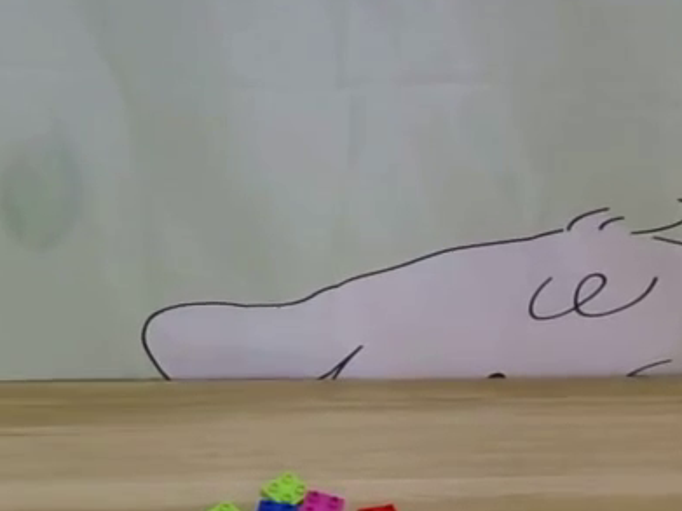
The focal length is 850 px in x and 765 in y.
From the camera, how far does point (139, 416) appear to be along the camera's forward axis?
0.75m

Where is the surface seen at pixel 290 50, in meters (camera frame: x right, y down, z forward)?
(-0.038, -0.164, 0.626)

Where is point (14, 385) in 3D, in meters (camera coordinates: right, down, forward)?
(-0.305, 0.135, 0.764)

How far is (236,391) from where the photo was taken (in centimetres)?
79.6

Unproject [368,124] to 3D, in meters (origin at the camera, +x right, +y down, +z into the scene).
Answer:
(0.019, -0.110, 0.664)

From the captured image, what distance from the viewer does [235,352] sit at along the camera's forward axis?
788 mm

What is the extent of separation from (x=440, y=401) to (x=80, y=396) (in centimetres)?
33.6

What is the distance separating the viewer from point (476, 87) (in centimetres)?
65.3

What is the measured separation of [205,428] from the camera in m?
0.75

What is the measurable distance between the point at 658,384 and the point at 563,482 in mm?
190

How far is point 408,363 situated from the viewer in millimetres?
822

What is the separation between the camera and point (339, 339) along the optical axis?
79.6cm

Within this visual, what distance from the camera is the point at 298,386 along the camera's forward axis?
0.81 metres

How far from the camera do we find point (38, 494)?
662mm
